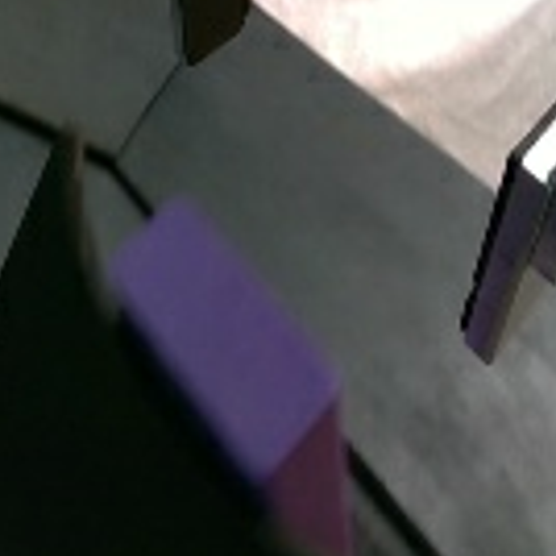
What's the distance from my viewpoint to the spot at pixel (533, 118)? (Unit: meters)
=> Roughly 0.541m from the viewpoint.
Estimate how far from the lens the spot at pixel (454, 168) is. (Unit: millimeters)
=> It's about 477mm away.
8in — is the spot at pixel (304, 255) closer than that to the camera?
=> no
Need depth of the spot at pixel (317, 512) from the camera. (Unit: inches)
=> Maybe 5.3in.
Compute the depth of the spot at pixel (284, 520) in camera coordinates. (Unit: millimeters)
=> 123mm.
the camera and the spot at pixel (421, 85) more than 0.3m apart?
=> yes
